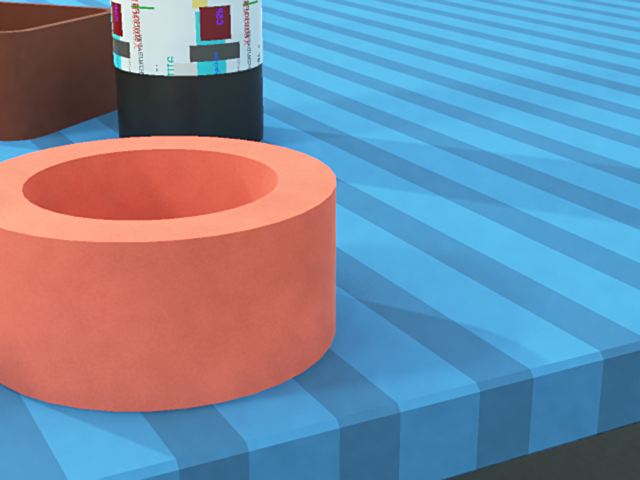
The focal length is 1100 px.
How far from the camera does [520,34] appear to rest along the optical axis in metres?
0.912

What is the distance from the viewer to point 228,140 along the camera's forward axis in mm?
376

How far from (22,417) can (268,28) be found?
2.266 feet

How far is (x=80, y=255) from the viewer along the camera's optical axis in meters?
0.280

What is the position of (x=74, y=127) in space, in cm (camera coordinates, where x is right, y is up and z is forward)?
(-13.5, 6.2, 60.2)

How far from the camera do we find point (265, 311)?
0.978ft

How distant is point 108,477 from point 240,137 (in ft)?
1.019

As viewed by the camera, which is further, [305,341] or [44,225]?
[305,341]

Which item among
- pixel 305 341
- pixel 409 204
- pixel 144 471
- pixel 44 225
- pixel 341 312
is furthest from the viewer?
pixel 409 204

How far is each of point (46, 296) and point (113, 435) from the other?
4.0cm

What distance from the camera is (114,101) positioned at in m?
0.639

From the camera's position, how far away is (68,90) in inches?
23.51

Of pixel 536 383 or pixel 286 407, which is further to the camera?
pixel 536 383

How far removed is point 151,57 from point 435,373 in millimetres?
275

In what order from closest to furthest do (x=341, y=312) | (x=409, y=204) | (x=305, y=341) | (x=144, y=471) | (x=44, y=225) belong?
(x=144, y=471) < (x=44, y=225) < (x=305, y=341) < (x=341, y=312) < (x=409, y=204)

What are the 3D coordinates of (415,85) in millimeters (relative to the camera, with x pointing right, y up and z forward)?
(62, 100, 711)

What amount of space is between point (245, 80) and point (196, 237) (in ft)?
0.917

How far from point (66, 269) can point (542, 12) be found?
0.835m

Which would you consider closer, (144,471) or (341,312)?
(144,471)

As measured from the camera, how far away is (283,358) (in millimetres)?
307

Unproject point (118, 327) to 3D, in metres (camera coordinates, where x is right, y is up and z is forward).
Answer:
(-0.052, -0.023, 0.285)

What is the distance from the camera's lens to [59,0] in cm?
112.2

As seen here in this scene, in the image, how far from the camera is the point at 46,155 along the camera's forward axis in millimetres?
357
